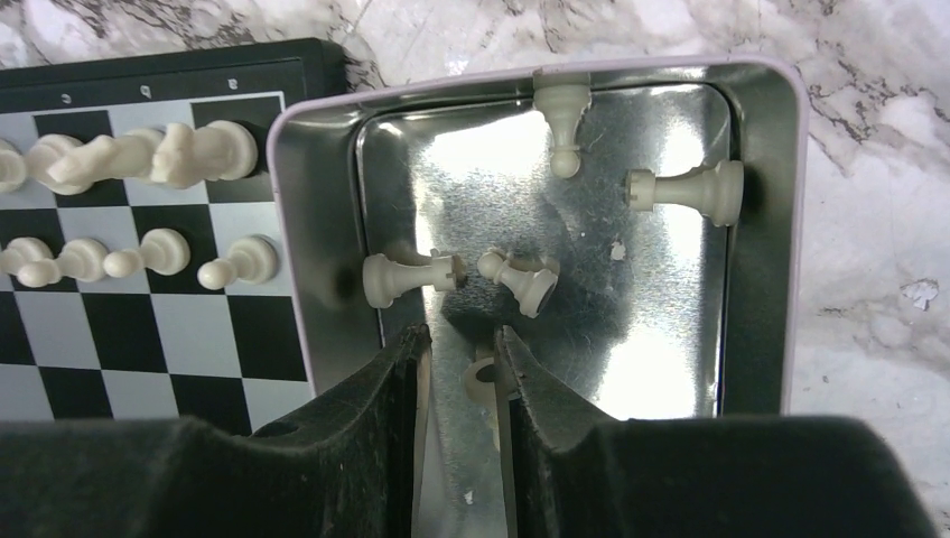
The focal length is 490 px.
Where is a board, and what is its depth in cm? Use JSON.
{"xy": [143, 346], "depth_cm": 18.1}
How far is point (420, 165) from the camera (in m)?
0.156
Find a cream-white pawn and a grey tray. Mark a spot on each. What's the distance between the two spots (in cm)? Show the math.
Cream-white pawn: pixel (163, 254), depth: about 15.9 cm
Grey tray: pixel (410, 174), depth: about 15.7 cm
Difference in the image plane: about 8.6 cm
Depth difference = 15.9 - 15.7 = 0.2 cm
Total distance = sqrt(difference in the image plane^2 + depth difference^2) = sqrt(8.6^2 + 0.2^2) = 8.6 cm
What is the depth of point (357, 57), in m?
0.154
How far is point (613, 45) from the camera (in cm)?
13.8
